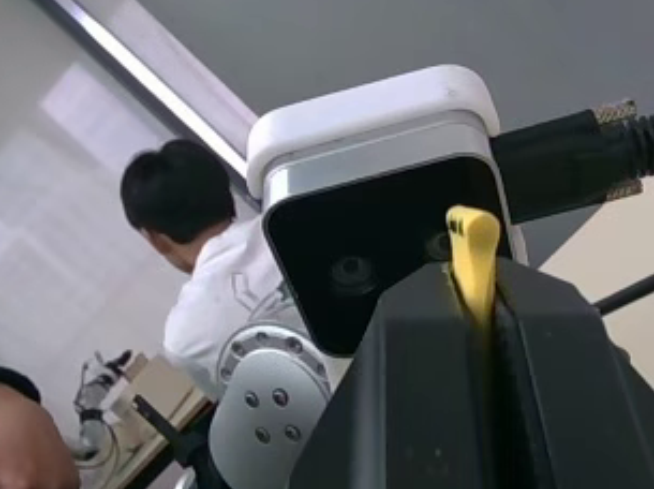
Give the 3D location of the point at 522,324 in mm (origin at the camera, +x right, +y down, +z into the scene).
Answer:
(17, 7, 73)

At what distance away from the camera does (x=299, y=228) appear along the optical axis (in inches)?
5.84

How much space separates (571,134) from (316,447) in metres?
0.107

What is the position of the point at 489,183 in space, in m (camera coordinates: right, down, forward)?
(0.028, -0.010, 0.142)

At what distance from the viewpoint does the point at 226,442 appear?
0.273 m

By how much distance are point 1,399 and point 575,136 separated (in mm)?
822

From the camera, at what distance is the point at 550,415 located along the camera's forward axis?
0.064 m

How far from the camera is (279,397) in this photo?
25.9 cm

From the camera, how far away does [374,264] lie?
151 millimetres

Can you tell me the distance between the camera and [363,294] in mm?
155

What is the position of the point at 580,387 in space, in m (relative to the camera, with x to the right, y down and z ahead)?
(0.020, 0.011, 0.067)

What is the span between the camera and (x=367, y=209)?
0.145 metres

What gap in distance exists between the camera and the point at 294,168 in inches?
5.87

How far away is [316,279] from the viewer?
0.504 feet
